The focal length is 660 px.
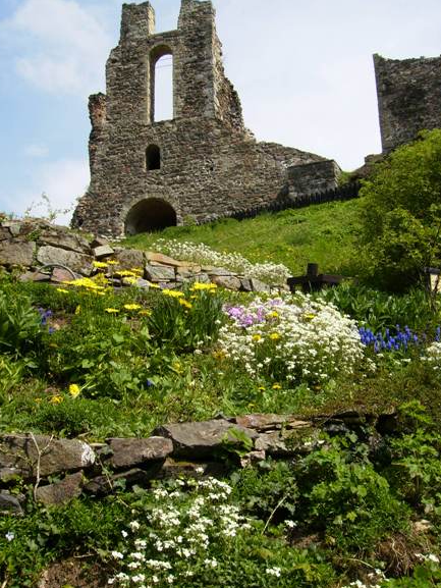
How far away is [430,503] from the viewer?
5.11 meters

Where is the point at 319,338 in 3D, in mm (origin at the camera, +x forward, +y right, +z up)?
(7639, 1134, -515)

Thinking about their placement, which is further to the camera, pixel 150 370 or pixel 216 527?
pixel 150 370

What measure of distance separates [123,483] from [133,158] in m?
21.2

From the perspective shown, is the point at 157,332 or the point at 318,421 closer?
the point at 318,421

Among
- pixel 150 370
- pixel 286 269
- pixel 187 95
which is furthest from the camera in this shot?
pixel 187 95

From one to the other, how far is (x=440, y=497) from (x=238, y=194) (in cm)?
1851

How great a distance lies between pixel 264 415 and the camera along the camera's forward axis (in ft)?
19.2

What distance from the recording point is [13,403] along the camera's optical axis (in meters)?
5.87

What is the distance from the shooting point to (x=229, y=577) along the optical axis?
413 centimetres

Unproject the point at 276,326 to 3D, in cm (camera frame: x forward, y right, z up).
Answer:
(819, 69, -40)

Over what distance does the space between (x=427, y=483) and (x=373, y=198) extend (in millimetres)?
9332

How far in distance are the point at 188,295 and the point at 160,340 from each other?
1132 mm

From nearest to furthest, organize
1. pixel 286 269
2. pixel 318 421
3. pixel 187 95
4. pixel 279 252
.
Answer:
pixel 318 421, pixel 286 269, pixel 279 252, pixel 187 95

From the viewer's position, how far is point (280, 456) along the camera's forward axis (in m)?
5.44

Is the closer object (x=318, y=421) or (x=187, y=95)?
(x=318, y=421)

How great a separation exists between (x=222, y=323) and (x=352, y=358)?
175cm

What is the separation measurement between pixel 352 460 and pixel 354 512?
74 centimetres

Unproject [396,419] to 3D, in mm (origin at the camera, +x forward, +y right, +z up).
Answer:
(5810, 1536, -1092)

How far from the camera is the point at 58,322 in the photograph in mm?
8101

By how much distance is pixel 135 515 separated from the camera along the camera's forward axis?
466 centimetres

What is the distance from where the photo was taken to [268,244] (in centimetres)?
1654

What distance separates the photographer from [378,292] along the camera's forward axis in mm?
10518
